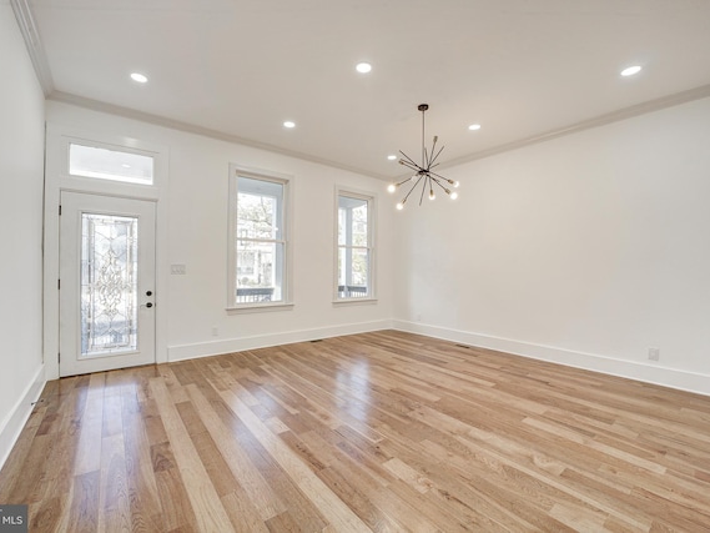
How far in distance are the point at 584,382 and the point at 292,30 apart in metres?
4.59

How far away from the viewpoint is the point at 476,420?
8.68 feet

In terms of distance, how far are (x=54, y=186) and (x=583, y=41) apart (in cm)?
531

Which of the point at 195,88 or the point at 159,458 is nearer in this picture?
the point at 159,458

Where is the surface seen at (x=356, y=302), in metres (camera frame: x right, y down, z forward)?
(0.00, 0.71, 6.09)

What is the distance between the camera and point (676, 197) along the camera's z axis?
11.7ft

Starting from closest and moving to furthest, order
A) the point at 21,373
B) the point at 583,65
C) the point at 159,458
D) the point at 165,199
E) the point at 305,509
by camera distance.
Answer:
the point at 305,509 < the point at 159,458 < the point at 21,373 < the point at 583,65 < the point at 165,199

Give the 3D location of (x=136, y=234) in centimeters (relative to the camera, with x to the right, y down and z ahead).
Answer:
(-274, -40, 376)

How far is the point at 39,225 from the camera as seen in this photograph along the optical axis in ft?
9.94

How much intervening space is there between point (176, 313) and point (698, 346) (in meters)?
5.95

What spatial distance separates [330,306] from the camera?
5.67 metres

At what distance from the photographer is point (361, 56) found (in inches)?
112

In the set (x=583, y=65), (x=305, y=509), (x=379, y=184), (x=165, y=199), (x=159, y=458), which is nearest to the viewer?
(x=305, y=509)

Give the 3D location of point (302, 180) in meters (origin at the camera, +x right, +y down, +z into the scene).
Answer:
(-0.92, -1.47, 5.29)

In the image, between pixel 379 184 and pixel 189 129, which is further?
pixel 379 184

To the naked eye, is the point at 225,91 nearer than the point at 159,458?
No

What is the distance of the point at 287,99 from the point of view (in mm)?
3522

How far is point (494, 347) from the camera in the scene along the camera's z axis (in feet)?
16.3

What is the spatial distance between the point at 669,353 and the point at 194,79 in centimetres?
585

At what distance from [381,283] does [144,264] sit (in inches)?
166

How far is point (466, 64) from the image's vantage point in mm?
2976

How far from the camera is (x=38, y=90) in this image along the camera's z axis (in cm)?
293

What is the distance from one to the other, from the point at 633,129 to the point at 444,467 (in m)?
4.34
